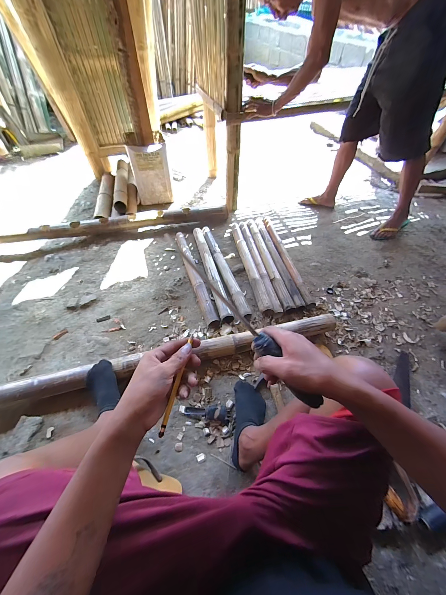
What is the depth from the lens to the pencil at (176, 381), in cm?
33.7
